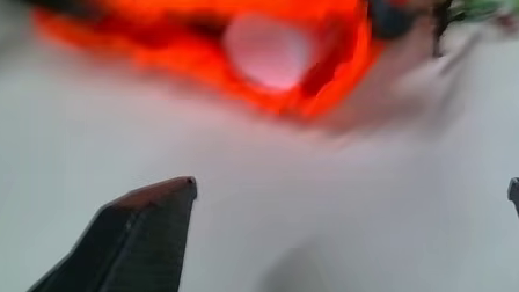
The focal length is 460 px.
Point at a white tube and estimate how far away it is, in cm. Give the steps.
Location: (273, 51)
Endpoints: (224, 38), (310, 67)
Apparent span = sqrt((310 - 224)^2 + (67 - 38)^2) = 91 px
Actual span ≈ 3.1 cm
Distance = focal length * actual span / apparent span = 460 * 3.1 / 91 = 15.7 cm
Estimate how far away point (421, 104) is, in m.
0.172
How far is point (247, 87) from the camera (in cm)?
16.0
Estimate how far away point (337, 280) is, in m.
0.130
